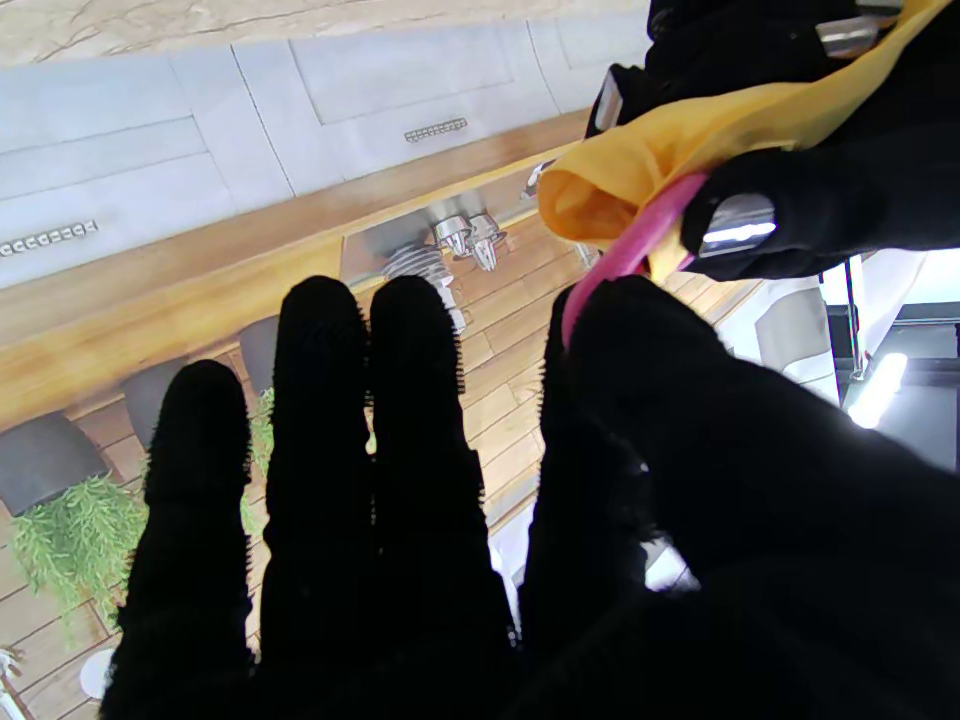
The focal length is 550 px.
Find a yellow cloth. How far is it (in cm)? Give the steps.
Position in the image: (690, 133)
Endpoints: (544, 219), (915, 36)
Size in pixels = √((915 − 544)² + (219 − 36)²) = 414 px
Real size ≈ 10.1 cm
Depth = focal length × real size ÷ size in pixels = 550 × 10.1 ÷ 414 = 13.4 cm
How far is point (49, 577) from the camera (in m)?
0.340
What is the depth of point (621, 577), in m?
0.108
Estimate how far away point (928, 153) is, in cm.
11.7
